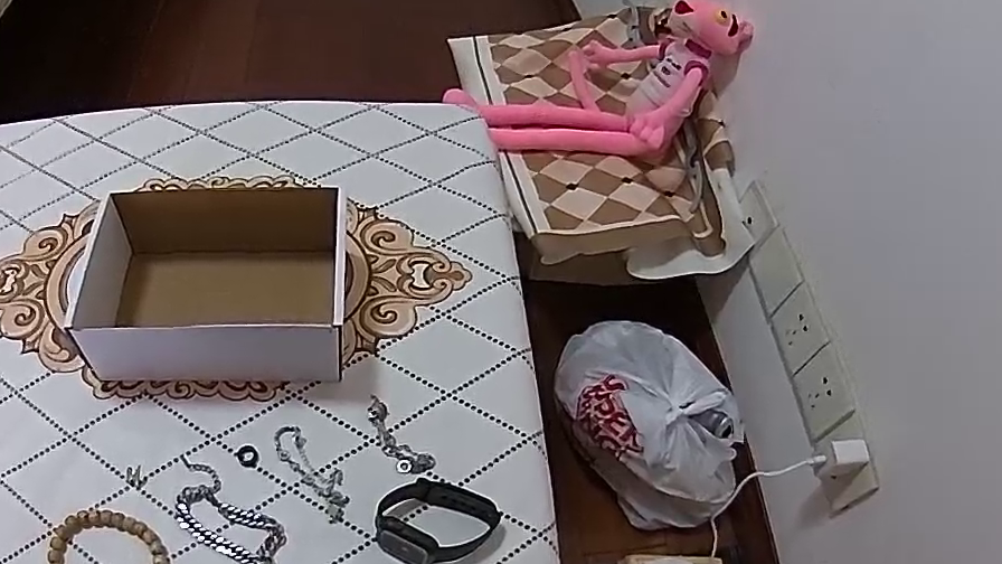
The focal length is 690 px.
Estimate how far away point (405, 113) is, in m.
0.622
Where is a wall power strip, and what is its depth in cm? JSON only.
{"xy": [810, 336], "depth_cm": 75.2}
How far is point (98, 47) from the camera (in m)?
1.327
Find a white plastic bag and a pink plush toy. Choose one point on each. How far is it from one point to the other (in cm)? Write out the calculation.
White plastic bag: at (650, 435), depth ≈ 78.3 cm
Pink plush toy: at (662, 123), depth ≈ 82.9 cm
Difference across the image ≈ 40.5 cm
Depth difference = 82.9 - 78.3 = 4.6 cm
Straight-line distance = √(difference across the image² + depth difference²) = √(40.5² + 4.6²) = 40.8 cm
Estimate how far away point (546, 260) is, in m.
0.893
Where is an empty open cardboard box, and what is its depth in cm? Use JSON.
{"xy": [218, 280], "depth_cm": 50.4}
